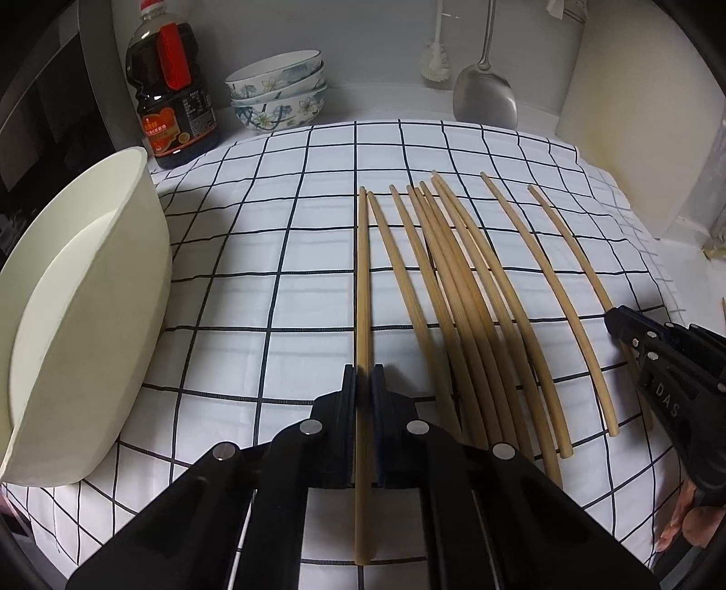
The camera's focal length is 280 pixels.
At what distance from the camera does the checked cloth seen at x=282, y=254 appear?
A. 7 inches
B. 4 inches
Answer: A.
distance from camera to the metal spatula seen at x=486, y=91?
A. 3 inches
B. 9 inches
C. 5 inches
Answer: B.
The spot at x=510, y=100 or the spot at x=439, y=300, farther from camera?
A. the spot at x=510, y=100
B. the spot at x=439, y=300
Answer: A.
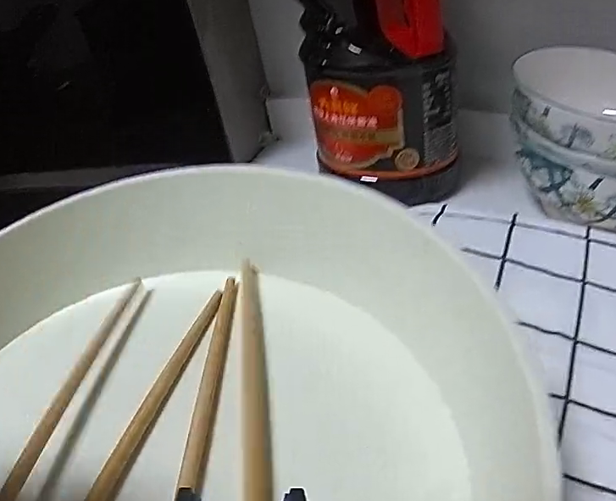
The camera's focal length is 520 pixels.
At what distance from the camera does the plate seen at x=449, y=404 appear?
A. 2 inches
B. 4 inches
C. 1 inch
D. 7 inches
Answer: D.
distance from camera to the spot at x=462, y=427?
A. 7 inches
B. 10 inches
Answer: A.
The spot at x=456, y=495 or the spot at x=408, y=55, farther from camera?
A. the spot at x=408, y=55
B. the spot at x=456, y=495
Answer: A.
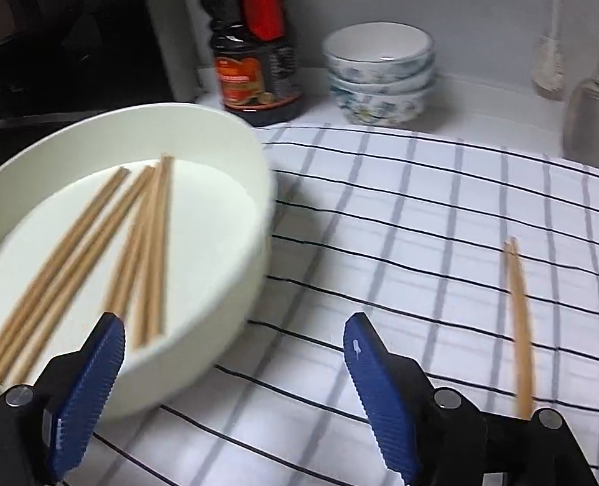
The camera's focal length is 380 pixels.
At what distance from the camera does the soy sauce bottle seen at x=251, y=19 appear?
A. 33 inches
B. 21 inches
C. 14 inches
D. 9 inches
Answer: C.
distance from camera to the wide white dish seen at x=251, y=243?
A. 7 inches
B. 13 inches
C. 4 inches
Answer: A.
The spot at x=211, y=146 or the spot at x=505, y=312, farther from camera?
A. the spot at x=211, y=146
B. the spot at x=505, y=312
Answer: A.
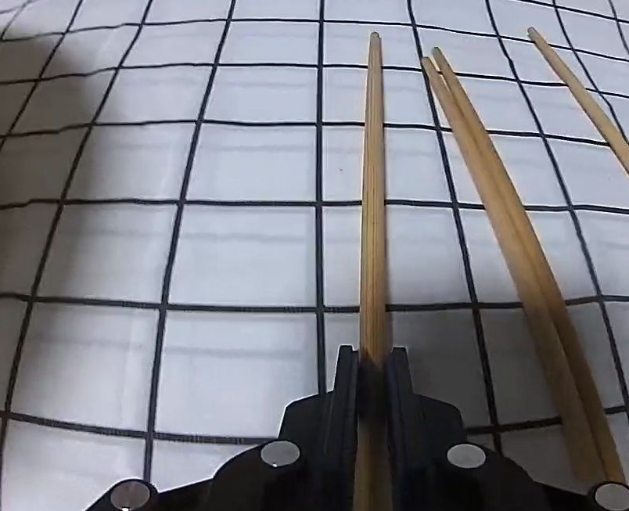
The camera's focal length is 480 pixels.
At what distance from the camera does the checked cloth seen at x=216, y=204 appear?
A. 9 inches
B. 6 inches
C. 5 inches
D. 12 inches
Answer: B.
distance from camera to the spot at x=461, y=135?
A. 15 inches
B. 3 inches
C. 7 inches
D. 30 inches
Answer: C.
The spot at x=457, y=440 or the spot at x=61, y=5, farther from camera?
A. the spot at x=61, y=5
B. the spot at x=457, y=440
Answer: A.
